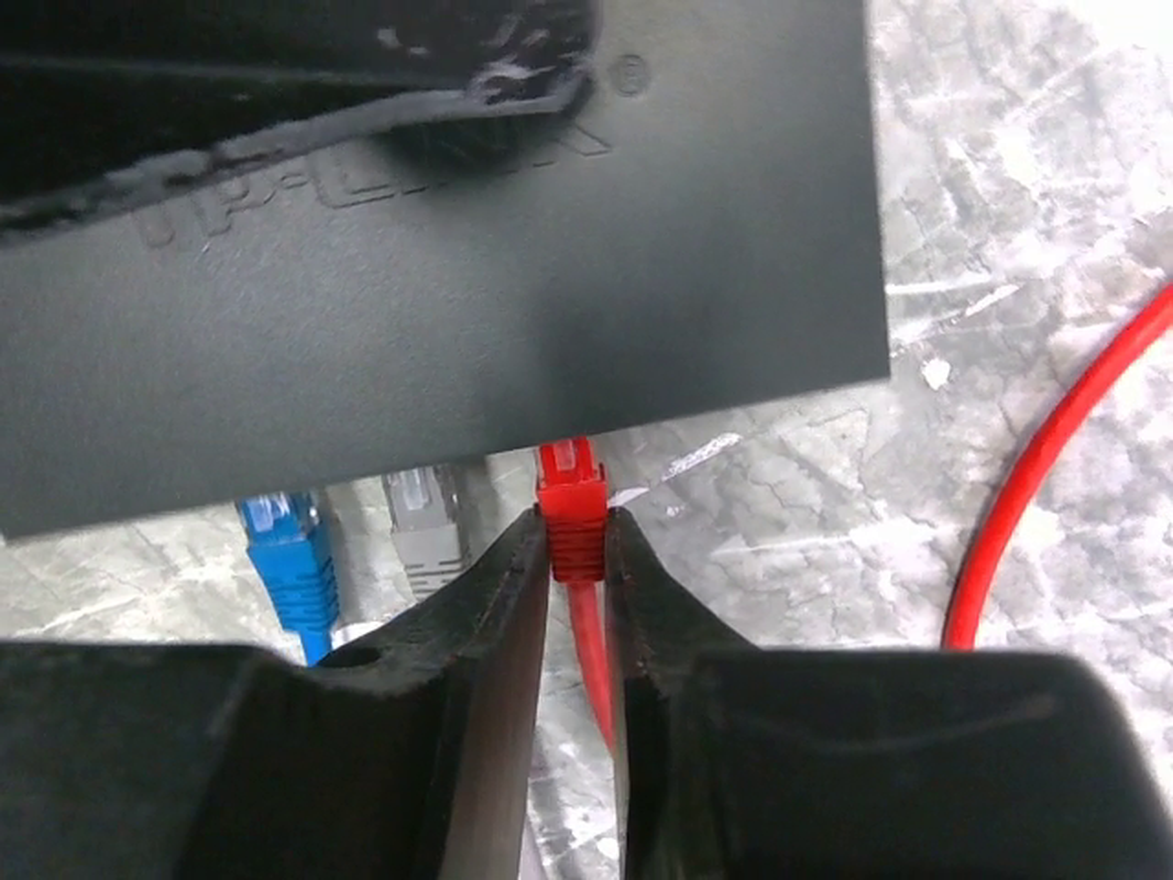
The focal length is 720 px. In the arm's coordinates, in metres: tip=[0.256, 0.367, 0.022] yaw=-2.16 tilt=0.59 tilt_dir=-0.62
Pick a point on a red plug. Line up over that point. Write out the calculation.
Red plug: at (572, 477)
Going straight down, the gripper lands at: (574, 525)
Offset right in the image ~ 0.000 m
Offset up in the image ~ 0.013 m
Image right, in the arm's axes = (cos(yaw), sin(yaw)) = (cos(-2.16), sin(-2.16)) = (-0.556, -0.831)
Image up, in the arm's axes = (-sin(yaw), cos(yaw)) = (0.831, -0.556)
Move = offset right * image right + offset up * image up = 0.000 * (-0.556, -0.831) + 0.013 * (0.831, -0.556) = (0.011, -0.007) m
Target = tip + move = (0.256, 0.367) + (0.011, -0.007) = (0.267, 0.360) m
Distance to move = sqrt(0.011**2 + (-0.007)**2) = 0.013 m
Lined up before the move (within 0.02 m)? 0.013 < 0.02, so yes
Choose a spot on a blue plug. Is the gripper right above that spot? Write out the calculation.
Blue plug: at (290, 558)
Going straight down, the gripper lands at: (574, 525)
Offset right in the image ~ -0.056 m
Offset up in the image ~ -0.004 m
Image right, in the arm's axes = (cos(yaw), sin(yaw)) = (cos(-2.16), sin(-2.16)) = (-0.556, -0.831)
Image up, in the arm's axes = (-sin(yaw), cos(yaw)) = (0.831, -0.556)
Move = offset right * image right + offset up * image up = -0.056 * (-0.556, -0.831) + (-0.004) * (0.831, -0.556) = (0.028, 0.049) m
Target = tip + move = (0.256, 0.367) + (0.028, 0.049) = (0.284, 0.416) m
Distance to move = sqrt(0.028**2 + 0.049**2) = 0.056 m
Lined up (within 0.02 m)? 0.056 >= 0.02, so no
